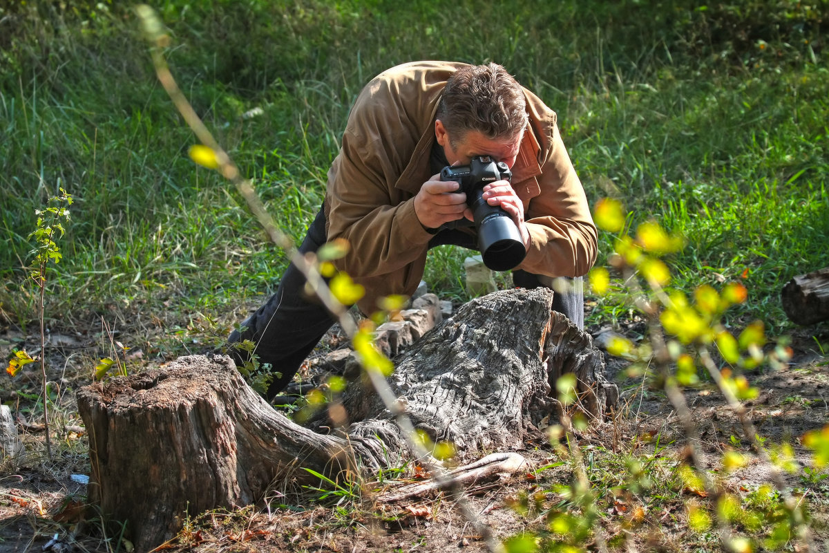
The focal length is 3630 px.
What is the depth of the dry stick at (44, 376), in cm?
682.4
